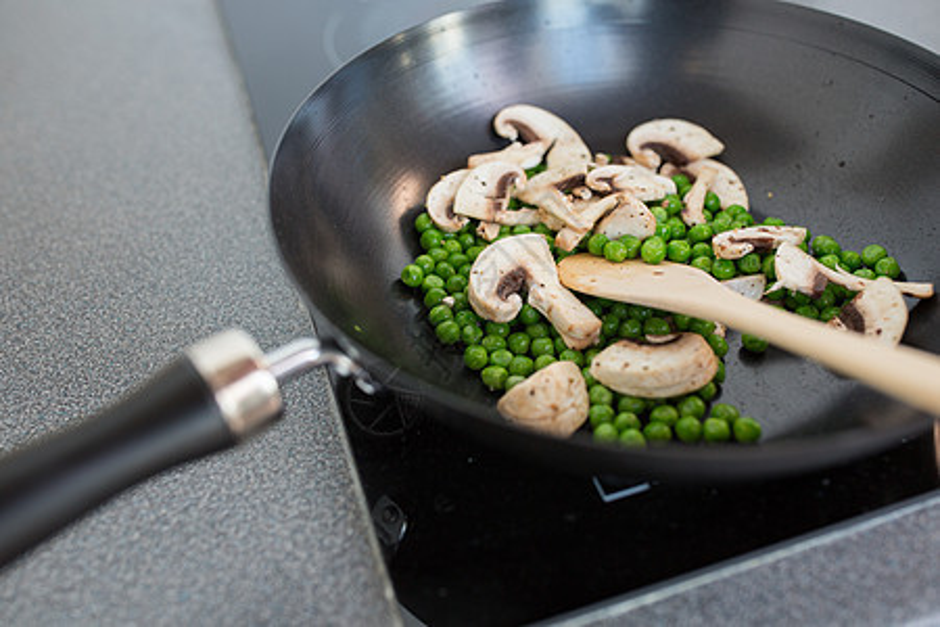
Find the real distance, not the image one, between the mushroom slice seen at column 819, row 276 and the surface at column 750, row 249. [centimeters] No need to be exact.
About 3 cm
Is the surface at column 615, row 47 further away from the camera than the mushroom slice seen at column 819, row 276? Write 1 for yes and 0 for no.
1
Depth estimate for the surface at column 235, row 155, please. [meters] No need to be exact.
About 0.49 m
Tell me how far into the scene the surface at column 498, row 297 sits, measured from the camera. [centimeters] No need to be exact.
About 41 cm
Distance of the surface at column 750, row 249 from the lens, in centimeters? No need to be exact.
About 42 cm
